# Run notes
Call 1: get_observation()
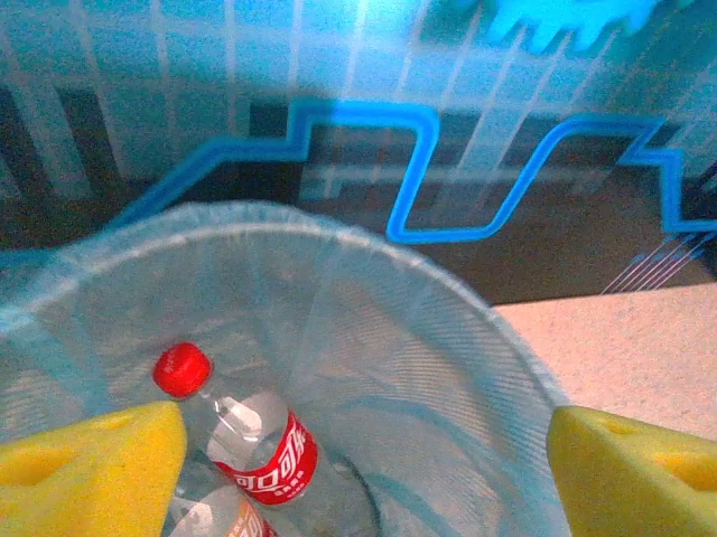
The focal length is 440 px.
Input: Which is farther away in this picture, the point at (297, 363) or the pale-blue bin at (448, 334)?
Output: the point at (297, 363)
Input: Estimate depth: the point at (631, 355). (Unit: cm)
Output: 59.6 cm
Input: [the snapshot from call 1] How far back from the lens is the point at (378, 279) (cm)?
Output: 24.6 cm
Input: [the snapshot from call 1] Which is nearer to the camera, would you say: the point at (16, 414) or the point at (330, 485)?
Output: the point at (16, 414)
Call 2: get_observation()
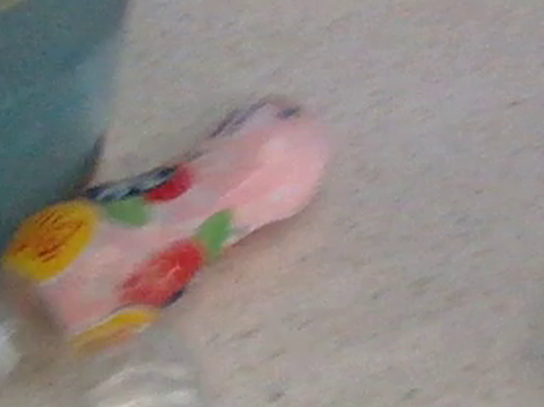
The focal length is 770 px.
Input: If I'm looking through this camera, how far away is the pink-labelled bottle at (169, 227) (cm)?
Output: 35.1 cm
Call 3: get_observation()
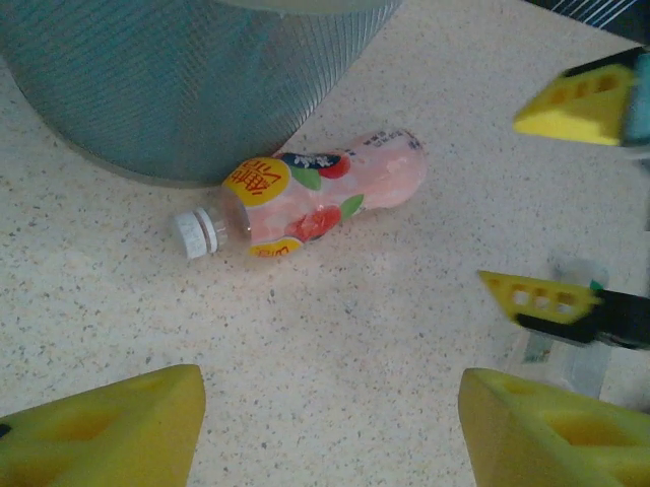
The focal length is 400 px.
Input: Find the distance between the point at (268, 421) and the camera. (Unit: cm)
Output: 27.2 cm
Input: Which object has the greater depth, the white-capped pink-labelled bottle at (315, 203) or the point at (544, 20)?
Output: the point at (544, 20)
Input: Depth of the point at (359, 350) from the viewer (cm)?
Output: 31.4 cm
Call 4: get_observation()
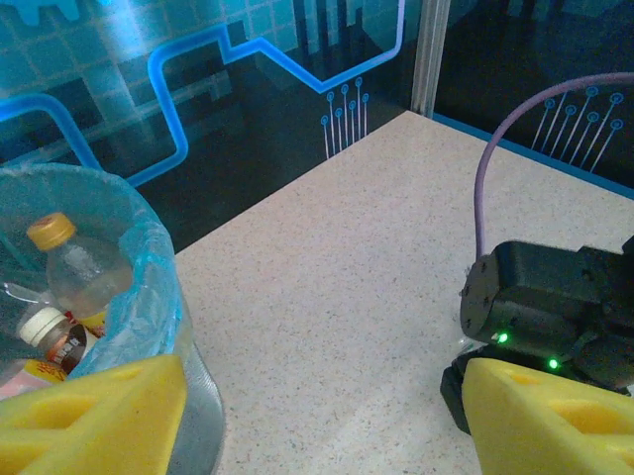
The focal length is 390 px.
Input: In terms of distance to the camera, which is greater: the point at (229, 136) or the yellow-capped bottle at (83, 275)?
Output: the point at (229, 136)
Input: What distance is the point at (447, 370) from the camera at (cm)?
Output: 34.7 cm
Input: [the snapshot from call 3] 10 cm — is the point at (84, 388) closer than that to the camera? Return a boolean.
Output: false
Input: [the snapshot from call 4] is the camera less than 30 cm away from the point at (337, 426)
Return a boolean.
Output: false
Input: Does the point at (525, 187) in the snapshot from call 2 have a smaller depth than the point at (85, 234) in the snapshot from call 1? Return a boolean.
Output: false
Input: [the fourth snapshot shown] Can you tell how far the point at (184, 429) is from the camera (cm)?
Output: 31.3 cm
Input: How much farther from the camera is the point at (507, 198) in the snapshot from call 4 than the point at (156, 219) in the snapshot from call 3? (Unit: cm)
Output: 37.2 cm
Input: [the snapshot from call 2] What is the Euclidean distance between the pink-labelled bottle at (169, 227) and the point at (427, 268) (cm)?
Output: 16.5 cm
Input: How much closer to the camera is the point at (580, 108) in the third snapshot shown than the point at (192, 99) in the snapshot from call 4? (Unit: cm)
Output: 30.6 cm
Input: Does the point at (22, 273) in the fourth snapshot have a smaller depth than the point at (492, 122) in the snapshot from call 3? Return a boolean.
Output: true
